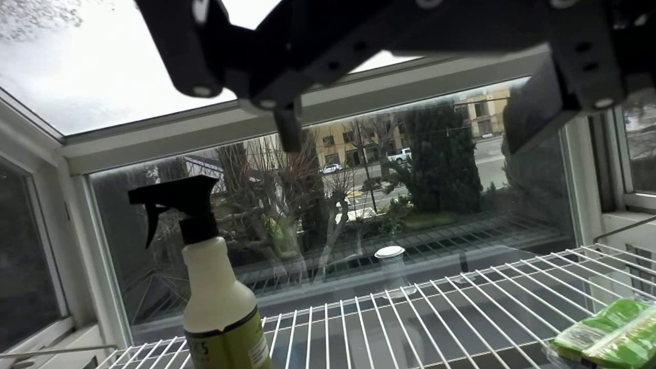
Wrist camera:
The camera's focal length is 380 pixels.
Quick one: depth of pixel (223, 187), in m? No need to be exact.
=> 0.73
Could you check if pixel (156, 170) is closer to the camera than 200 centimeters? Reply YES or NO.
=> YES
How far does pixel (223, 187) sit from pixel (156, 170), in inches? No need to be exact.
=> 5
